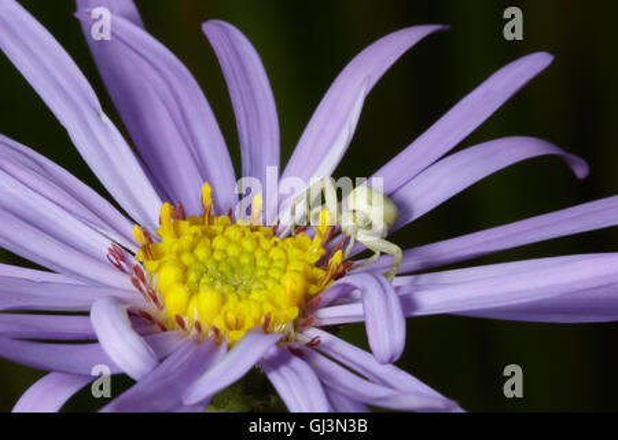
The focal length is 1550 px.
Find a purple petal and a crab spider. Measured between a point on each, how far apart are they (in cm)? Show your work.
Purple petal: pixel (166, 113), depth ≈ 8.7 cm
Crab spider: pixel (356, 219), depth ≈ 7.9 cm
Gap in the image plane ≈ 1.2 cm
Depth gap = 8.7 - 7.9 = 0.8 cm
Total distance = √(gap in the image plane² + depth gap²) = √(1.2² + 0.8²) = 1.4 cm
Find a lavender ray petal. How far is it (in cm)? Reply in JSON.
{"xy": [143, 107], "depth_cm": 8.7}
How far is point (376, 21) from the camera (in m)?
0.099
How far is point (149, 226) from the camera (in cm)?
8.4
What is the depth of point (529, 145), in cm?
8.3
